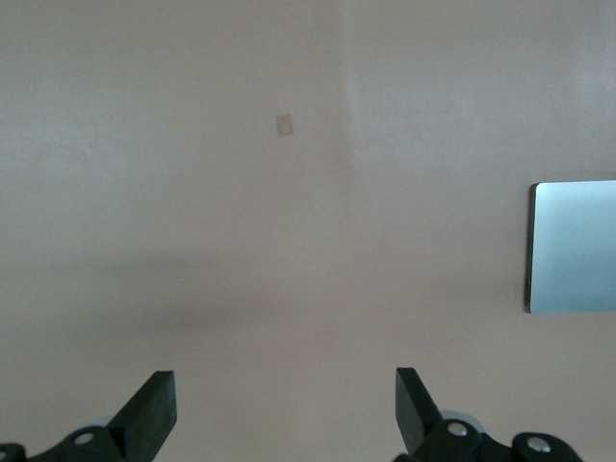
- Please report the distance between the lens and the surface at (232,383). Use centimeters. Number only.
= 60.5
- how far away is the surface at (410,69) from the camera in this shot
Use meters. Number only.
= 0.546
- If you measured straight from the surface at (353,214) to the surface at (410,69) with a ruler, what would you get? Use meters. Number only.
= 0.228
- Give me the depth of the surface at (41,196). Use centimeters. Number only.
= 55.7
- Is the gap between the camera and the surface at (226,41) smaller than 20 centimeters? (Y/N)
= N
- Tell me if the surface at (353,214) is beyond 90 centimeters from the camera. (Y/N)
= N
